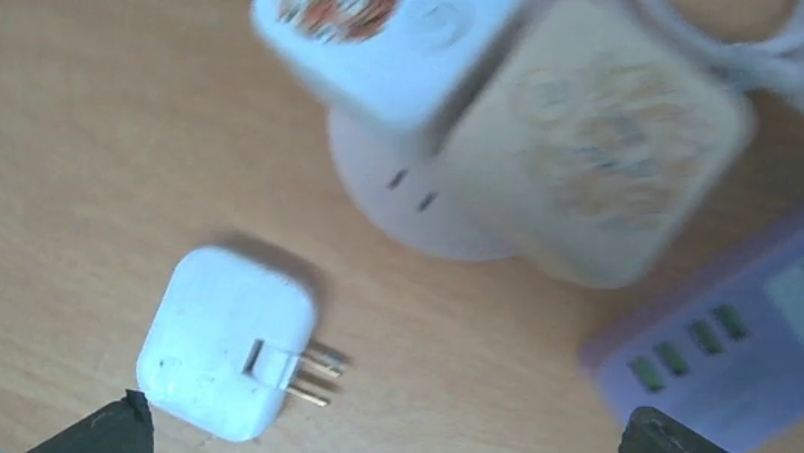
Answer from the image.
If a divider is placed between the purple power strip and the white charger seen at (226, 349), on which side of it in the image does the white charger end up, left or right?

left

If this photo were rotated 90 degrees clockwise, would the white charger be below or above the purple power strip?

above

